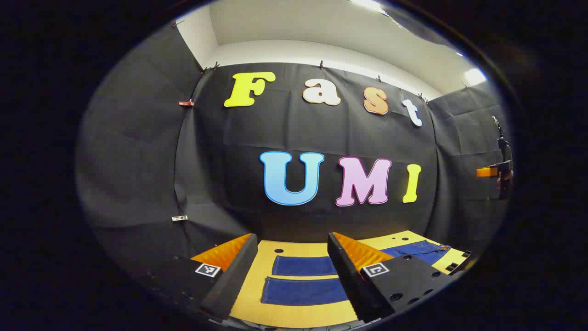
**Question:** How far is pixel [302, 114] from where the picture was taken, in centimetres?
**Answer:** ~74.3 centimetres

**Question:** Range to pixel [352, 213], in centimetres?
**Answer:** ~74.6 centimetres

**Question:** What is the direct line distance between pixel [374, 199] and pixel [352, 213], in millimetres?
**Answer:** ~157 millimetres

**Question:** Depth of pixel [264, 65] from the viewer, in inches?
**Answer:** ~29.6 inches

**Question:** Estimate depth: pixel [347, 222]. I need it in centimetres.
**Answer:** ~74.7 centimetres

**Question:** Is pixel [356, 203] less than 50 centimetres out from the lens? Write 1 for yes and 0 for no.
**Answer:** 0

